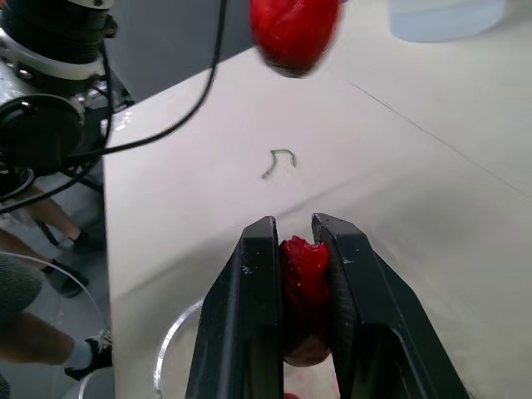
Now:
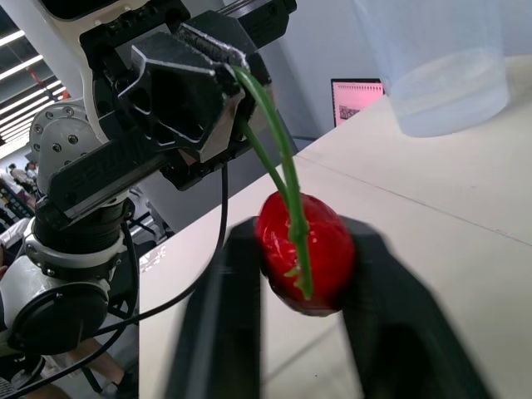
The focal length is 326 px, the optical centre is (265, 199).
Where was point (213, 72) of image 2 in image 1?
moved
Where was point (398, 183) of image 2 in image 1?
[375, 84]
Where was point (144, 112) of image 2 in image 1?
moved
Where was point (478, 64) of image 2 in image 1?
out of view
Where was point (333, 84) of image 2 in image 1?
out of view
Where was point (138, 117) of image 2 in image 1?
moved
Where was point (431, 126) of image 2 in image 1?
[422, 31]
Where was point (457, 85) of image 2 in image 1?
out of view
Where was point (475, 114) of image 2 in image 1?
[466, 25]
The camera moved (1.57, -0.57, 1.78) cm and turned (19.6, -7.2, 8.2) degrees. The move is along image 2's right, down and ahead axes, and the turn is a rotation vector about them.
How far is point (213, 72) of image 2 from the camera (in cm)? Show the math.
In image 1: it moved, so can't triangulate
Depth ≈ 6.6 cm
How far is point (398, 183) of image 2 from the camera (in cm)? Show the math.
In image 1: (375, 84)
Lens distortion: small
Corrected for the turn = (375, 84) rotated by (-19.6, 7.2, -8.2) degrees = (404, 180)
Disparity in x = 404 - 398 = 6 px, too small to triangulate
Depth ≈ 43.5 cm
